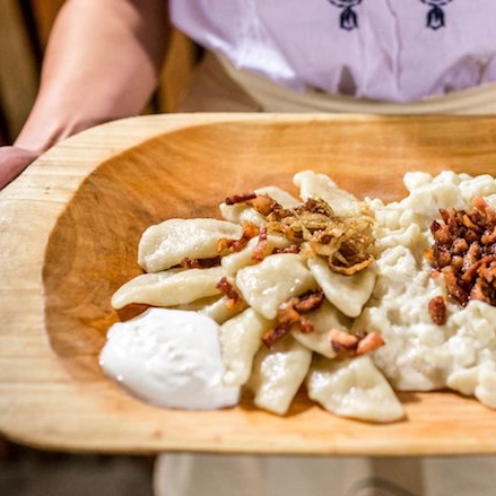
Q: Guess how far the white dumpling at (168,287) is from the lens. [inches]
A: 29.0 inches
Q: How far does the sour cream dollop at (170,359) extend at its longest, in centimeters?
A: 8.2 centimeters
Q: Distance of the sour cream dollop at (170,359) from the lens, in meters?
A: 0.688 meters
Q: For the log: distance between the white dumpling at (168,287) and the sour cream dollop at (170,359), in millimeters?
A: 64 millimeters
